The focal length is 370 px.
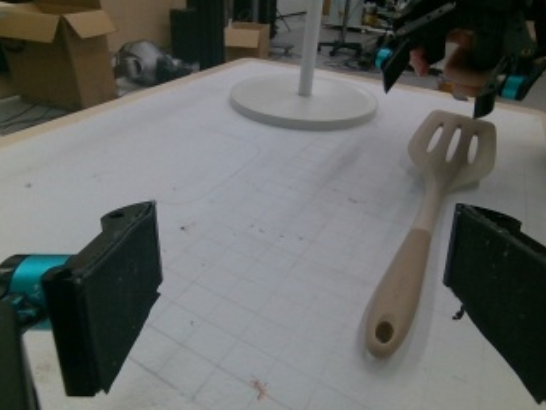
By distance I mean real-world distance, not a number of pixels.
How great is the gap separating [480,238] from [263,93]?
47.3 cm

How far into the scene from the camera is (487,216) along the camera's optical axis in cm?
8.8

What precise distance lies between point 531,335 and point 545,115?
0.62m

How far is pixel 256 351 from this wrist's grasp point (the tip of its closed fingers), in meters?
0.11

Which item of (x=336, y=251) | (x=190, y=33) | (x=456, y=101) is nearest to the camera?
(x=336, y=251)

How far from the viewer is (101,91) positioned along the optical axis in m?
2.17

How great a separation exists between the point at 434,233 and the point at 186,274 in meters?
0.19

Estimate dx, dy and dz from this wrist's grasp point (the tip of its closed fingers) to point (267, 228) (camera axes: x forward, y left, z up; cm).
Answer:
(17.2, 1.2, -1.0)

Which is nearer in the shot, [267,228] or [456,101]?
[267,228]

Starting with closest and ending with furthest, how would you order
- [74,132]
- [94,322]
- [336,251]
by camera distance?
[94,322]
[336,251]
[74,132]

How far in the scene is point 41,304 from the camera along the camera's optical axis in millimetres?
72

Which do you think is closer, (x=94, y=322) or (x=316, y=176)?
(x=94, y=322)

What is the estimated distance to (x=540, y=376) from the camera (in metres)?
0.07

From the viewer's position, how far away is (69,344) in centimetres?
6.6

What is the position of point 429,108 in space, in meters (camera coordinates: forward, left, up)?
(0.544, -0.228, 0.141)

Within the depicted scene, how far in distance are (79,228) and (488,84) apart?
30.8cm

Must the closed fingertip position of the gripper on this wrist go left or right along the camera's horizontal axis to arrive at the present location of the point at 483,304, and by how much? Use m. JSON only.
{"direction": "right", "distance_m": 0.041}

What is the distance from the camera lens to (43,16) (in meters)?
1.81

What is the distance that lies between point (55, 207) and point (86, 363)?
0.27 meters

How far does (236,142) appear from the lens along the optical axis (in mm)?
409

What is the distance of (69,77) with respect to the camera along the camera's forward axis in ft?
6.60

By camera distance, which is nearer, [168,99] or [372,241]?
[372,241]

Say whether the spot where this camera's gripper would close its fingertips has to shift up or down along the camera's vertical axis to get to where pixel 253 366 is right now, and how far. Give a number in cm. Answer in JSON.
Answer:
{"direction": "down", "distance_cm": 7.5}

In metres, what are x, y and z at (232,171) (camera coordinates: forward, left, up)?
(0.356, 0.039, 0.032)

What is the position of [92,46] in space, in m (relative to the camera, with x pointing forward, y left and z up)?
(2.026, 1.000, 0.877)

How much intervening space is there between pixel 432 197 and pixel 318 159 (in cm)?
11.7

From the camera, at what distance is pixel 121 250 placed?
0.08 metres
